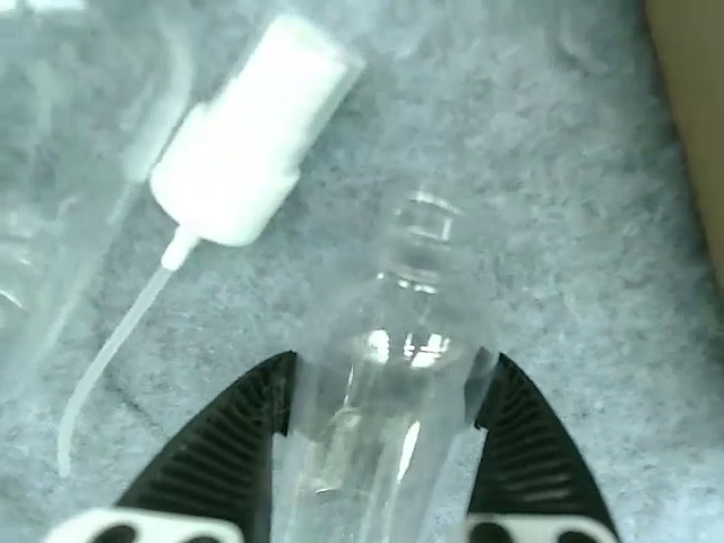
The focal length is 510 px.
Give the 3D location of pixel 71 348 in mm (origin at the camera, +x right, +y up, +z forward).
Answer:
(-80, -20, 135)

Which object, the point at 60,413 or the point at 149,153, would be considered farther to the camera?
the point at 60,413

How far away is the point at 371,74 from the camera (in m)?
0.098

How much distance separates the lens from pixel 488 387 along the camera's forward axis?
116 millimetres

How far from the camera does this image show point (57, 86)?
0.100 meters

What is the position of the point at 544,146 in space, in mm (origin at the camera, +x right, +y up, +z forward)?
(35, 26, 105)

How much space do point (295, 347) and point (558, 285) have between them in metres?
0.067

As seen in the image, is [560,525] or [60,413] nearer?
[560,525]

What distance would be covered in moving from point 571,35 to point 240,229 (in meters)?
0.071

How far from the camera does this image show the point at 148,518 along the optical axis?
0.071 meters

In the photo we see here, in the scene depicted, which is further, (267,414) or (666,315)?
(666,315)

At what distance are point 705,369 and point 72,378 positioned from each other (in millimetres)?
170

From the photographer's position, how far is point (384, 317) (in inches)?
4.78

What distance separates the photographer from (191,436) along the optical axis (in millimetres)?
89

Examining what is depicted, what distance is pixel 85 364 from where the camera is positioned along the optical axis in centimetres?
13.7

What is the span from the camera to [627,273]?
0.120m

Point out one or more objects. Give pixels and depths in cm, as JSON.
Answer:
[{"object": "uncapped bottle", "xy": [413, 307], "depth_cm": 12.1}]

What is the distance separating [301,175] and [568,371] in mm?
87
